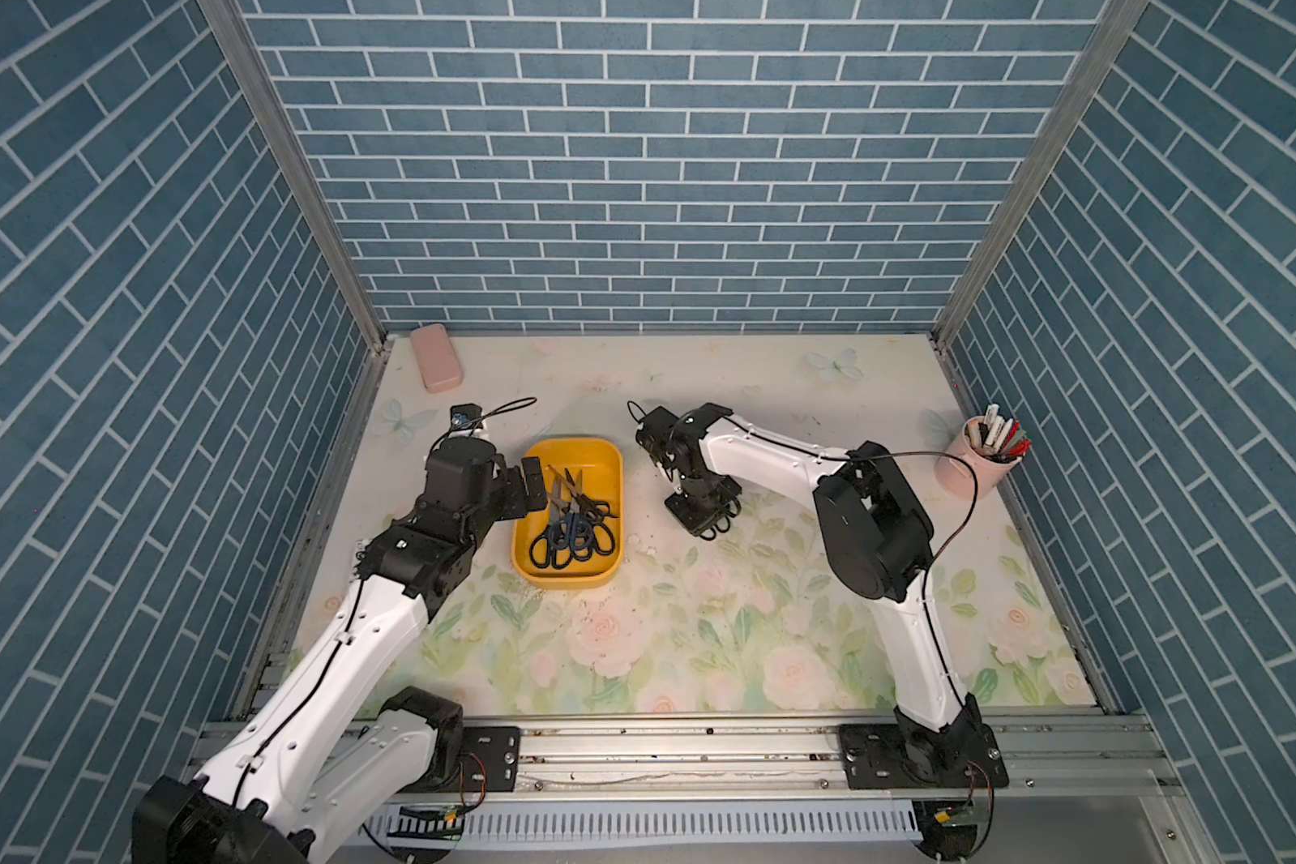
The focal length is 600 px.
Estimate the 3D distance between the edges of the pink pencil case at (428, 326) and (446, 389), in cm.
15.1
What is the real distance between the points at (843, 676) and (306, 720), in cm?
67.2
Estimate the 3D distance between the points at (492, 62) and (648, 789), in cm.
99.9
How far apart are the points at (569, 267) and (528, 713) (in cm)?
75.0
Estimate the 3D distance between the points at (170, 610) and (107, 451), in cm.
21.6
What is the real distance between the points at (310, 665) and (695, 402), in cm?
77.1
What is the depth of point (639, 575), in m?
0.91
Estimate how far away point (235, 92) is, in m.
0.85
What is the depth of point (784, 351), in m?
1.22
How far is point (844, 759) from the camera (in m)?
0.75
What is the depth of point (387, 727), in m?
0.62
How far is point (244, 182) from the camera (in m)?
0.86
